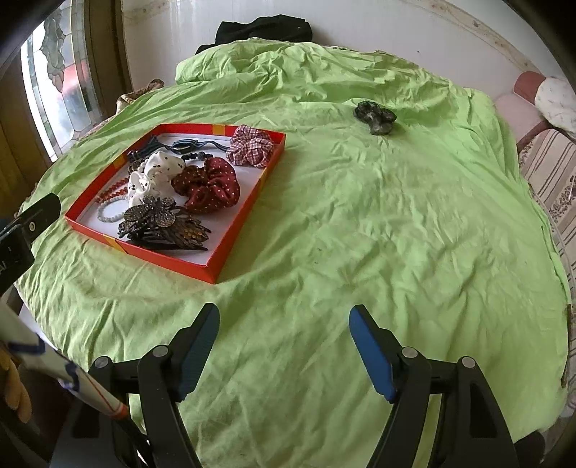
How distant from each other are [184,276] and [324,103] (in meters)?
0.50

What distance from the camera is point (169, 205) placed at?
0.613ft

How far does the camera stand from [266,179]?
11.26 inches

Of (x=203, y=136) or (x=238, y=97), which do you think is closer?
(x=203, y=136)

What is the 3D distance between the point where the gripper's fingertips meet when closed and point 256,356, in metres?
0.06

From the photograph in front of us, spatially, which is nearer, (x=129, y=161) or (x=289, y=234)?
(x=289, y=234)

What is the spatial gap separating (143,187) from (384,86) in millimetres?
589

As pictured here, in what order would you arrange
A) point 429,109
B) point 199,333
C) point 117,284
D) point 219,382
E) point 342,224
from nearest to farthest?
point 199,333, point 219,382, point 117,284, point 342,224, point 429,109

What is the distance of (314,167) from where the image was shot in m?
0.31

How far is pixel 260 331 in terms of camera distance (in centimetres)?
17.1

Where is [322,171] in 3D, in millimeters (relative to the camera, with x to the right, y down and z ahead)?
(57, -113, 308)

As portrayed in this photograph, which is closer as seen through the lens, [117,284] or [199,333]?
[199,333]

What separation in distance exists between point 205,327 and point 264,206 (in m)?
0.19

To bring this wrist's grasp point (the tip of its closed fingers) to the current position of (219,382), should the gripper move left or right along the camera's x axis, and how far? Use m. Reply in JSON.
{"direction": "left", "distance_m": 0.051}

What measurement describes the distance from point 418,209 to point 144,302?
36.0 cm

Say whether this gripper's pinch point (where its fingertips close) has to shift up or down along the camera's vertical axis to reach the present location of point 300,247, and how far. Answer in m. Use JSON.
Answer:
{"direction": "up", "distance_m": 0.038}

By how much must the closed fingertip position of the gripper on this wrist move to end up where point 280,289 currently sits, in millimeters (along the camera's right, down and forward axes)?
(-4, 0, 64)

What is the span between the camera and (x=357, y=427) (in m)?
0.12

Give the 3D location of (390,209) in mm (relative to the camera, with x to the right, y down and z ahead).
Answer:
(145, -52, 274)

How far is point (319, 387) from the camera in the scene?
0.477ft

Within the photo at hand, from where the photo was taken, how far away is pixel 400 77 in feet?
1.31

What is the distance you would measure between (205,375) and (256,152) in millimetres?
269

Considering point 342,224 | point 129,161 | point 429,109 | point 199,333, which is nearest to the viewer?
point 199,333

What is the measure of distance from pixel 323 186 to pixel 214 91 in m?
0.44

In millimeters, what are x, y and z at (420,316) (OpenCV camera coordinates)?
(133, 67, 180)

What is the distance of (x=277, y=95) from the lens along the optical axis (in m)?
0.50

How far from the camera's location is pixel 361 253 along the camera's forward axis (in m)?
0.23
